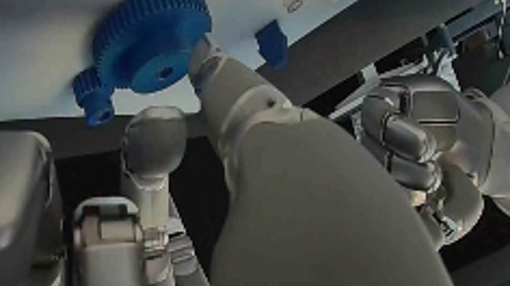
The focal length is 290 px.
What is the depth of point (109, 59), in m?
0.124
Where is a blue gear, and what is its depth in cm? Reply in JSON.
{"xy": [143, 44], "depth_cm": 12.3}
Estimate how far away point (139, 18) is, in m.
0.110
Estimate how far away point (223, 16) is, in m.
0.160
